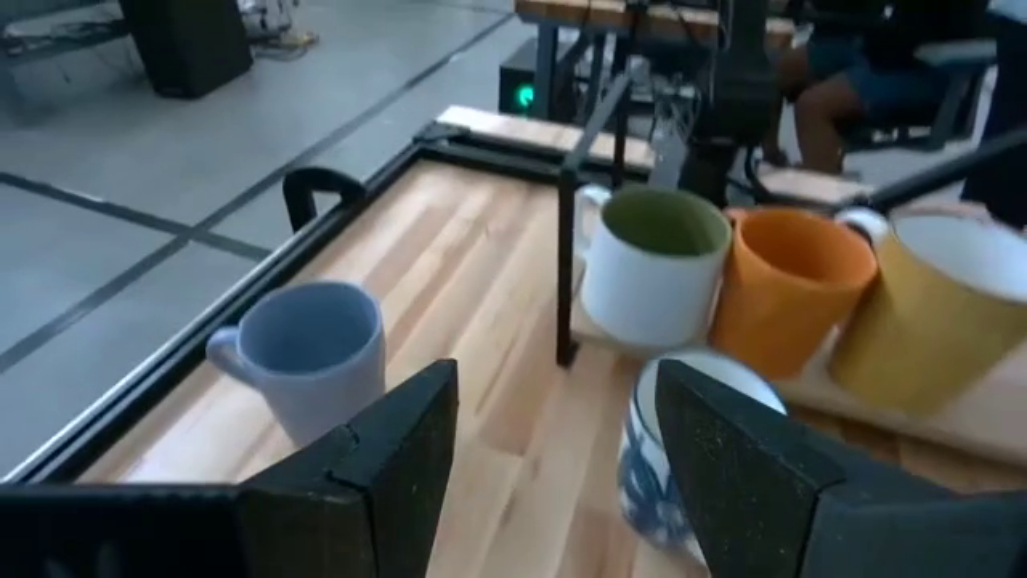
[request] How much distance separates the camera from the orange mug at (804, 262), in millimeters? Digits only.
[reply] 376
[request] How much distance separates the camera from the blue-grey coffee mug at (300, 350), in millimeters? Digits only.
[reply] 363
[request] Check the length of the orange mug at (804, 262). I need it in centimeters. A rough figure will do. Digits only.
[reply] 12
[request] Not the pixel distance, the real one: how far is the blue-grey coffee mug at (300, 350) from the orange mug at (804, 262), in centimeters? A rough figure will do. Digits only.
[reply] 37
